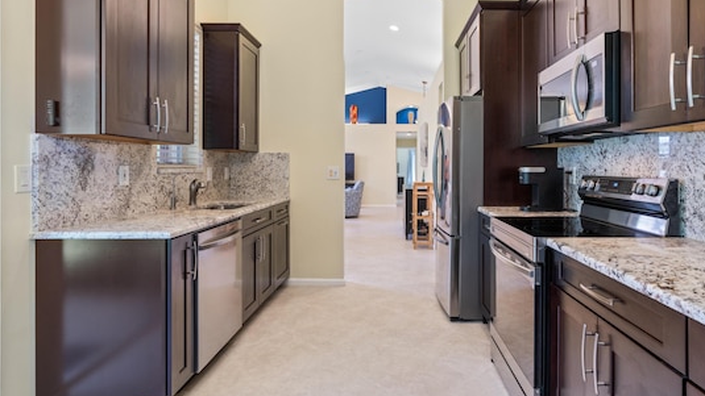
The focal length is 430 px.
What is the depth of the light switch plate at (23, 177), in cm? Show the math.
Edges: (22, 164), (22, 193)
Real size ~ 12.5 cm
Size in the image = 193 - 164 = 29 px
Depth = focal length * real size / size in the image = 430 * 12.5 / 29 = 185.3 cm
